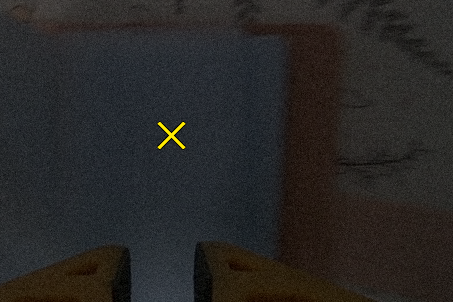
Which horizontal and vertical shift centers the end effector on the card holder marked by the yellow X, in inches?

Right 0.1 in; up 0.3 in.

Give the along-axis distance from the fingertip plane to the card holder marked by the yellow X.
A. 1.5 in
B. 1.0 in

A. 1.5 in

